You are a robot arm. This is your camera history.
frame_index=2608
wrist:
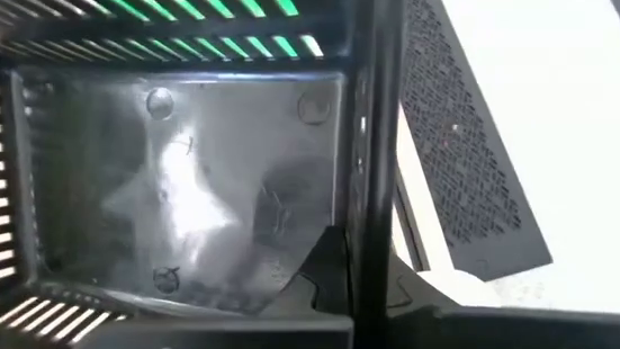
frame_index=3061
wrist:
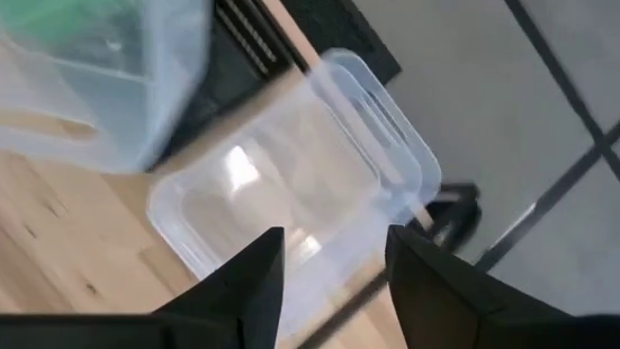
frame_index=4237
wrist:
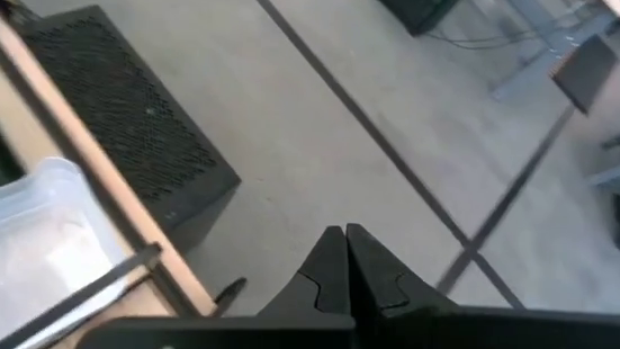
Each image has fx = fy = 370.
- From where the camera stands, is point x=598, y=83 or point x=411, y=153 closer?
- point x=411, y=153
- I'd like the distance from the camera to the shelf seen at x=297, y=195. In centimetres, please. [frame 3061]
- 38.1 cm
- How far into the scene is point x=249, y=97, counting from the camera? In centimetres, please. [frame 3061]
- 37.9 cm
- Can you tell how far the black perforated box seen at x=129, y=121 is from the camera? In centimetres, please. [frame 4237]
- 82.7 cm
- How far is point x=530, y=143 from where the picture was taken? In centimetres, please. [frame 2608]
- 66.6 cm
